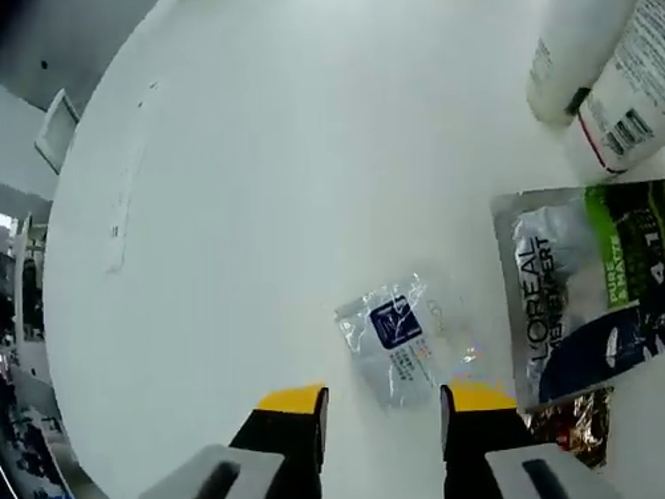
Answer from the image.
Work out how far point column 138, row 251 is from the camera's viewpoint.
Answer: 0.226 metres
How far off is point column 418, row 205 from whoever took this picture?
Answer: 0.144 metres
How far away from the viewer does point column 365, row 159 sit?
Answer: 0.160 metres
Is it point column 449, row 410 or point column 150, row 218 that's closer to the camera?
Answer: point column 449, row 410
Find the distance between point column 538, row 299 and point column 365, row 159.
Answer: 0.124 metres
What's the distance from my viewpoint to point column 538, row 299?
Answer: 0.111 metres
